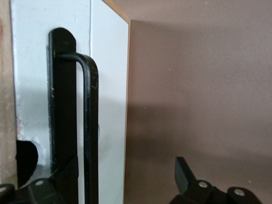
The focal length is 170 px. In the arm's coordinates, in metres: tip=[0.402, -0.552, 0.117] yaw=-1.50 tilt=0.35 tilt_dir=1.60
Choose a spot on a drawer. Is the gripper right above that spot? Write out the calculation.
Drawer: pixel (108, 85)
Going straight down, the gripper lands at: (157, 133)
Gap right in the picture ≈ -0.051 m
Gap up in the picture ≈ 0.084 m
Picture right, in the arm's axes = (cos(yaw), sin(yaw)) = (cos(-1.50), sin(-1.50)) = (0.071, -0.997)
Picture up, in the arm's axes = (-sin(yaw), cos(yaw)) = (0.997, 0.071)
Move = gap right · picture right + gap up · picture up = -0.051 · (0.071, -0.997) + 0.084 · (0.997, 0.071) = (0.080, 0.057) m
Target = tip + move = (0.402, -0.552) + (0.080, 0.057) = (0.482, -0.495) m
Length of the move = √(0.080² + 0.057²) = 0.098 m
Lined up (within 0.02 m)? 0.098 ≥ 0.02, so no
